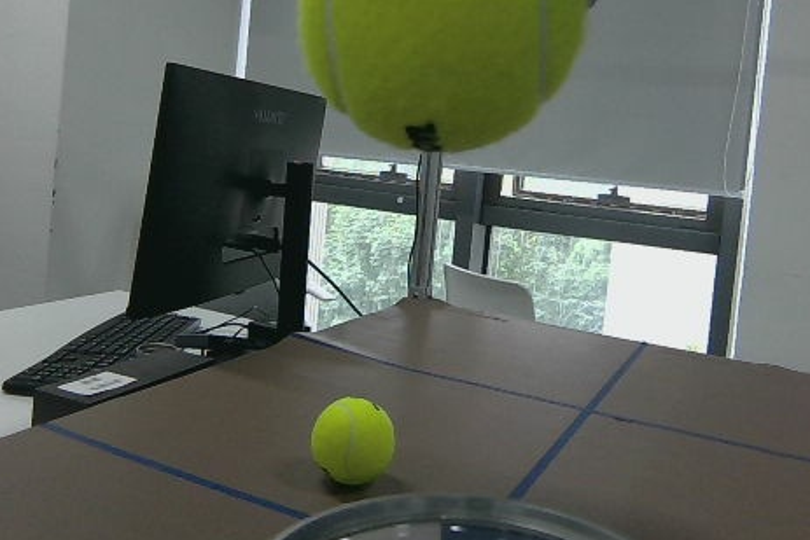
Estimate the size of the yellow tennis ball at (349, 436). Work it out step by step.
Real size ~ 6.8 cm
Edge pixels: (323, 410), (384, 471)
Apparent size = sqrt((384 - 323)**2 + (471 - 410)**2) = 86 px
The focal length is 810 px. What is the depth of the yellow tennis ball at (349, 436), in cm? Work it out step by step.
Distance from the camera = focal length * real size / apparent size = 810 * 6.8 / 86 = 64.0 cm
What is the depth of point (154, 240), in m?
0.99
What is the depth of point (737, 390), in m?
1.04
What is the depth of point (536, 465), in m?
0.73
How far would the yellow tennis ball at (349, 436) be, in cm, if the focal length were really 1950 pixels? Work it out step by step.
Distance from the camera = focal length * real size / apparent size = 1950 * 6.8 / 86 = 154.2 cm
